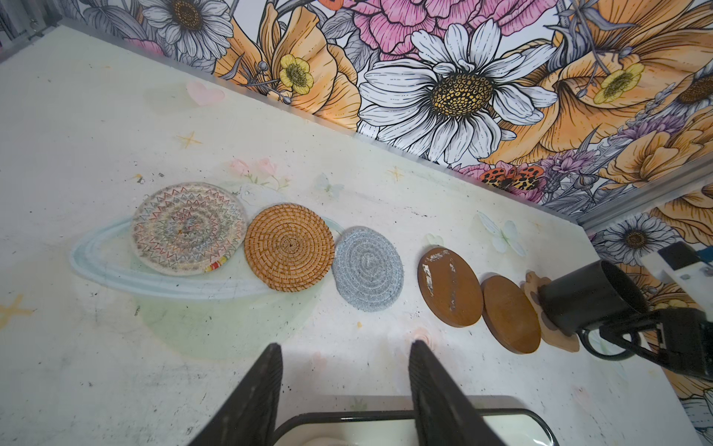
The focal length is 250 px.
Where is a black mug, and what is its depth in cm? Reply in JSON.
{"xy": [595, 296], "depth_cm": 36.2}
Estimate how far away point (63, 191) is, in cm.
24.5
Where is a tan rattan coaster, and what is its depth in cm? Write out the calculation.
Location: (288, 239)
Edges: (257, 215), (320, 278)
Apparent span = √((320 − 257)² + (278 − 215)²) = 89 px
Real span ≈ 10.6 cm
Depth = focal length × real span ÷ apparent span = 250 × 10.6 ÷ 89 = 29.8 cm
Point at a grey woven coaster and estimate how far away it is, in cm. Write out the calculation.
Location: (367, 268)
Edges: (335, 254), (401, 287)
Apparent span = √((401 − 335)² + (287 − 254)²) = 74 px
Real span ≈ 10.0 cm
Depth = focal length × real span ÷ apparent span = 250 × 10.0 ÷ 74 = 33.8 cm
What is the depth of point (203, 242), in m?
0.267
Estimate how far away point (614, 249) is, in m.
0.655
